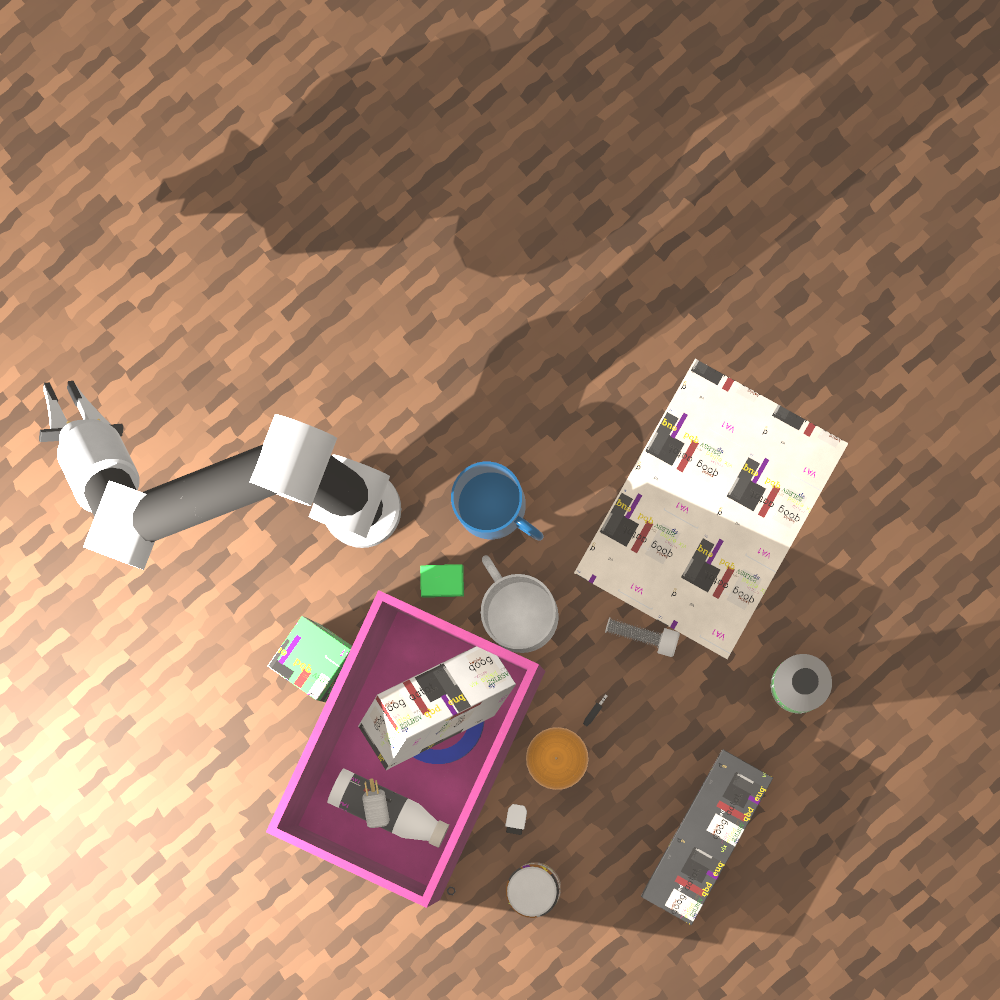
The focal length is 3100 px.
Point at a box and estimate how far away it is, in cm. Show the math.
Location: (706, 837)
Endpoints: (666, 910), (747, 763)
Size in pixels = sqrt((747 - 666)^2 + (910 - 763)^2) = 168 px
True size: about 19.5 cm
Depth = focal length * true size / size in pixels = 3100 * 19.5 / 168 = 359.8 cm
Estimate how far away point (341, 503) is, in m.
3.449
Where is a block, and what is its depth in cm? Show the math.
Location: (442, 580)
Endpoints: (421, 581), (463, 580)
Size in pixels = sqrt((463 - 421)^2 + (581 - 580)^2) = 42 px
True size: about 5.0 cm
Depth = focal length * true size / size in pixels = 3100 * 5.0 / 42 = 369.0 cm
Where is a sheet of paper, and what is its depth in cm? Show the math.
Location: (711, 508)
Endpoints: (651, 615), (771, 401)
Size in pixels = sqrt((771 - 651)^2 + (615 - 401)^2) = 245 px
True size: about 29.4 cm
Depth = focal length * true size / size in pixels = 3100 * 29.4 / 245 = 372.0 cm
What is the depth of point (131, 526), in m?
3.320
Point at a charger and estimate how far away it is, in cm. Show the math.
Location: (375, 806)
Endpoints: (370, 779), (379, 826)
Size in pixels = sqrt((379 - 370)^2 + (826 - 779)^2) = 48 px
True size: about 5.6 cm
Depth = focal length * true size / size in pixels = 3100 * 5.6 / 48 = 361.7 cm
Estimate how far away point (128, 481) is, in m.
3.380
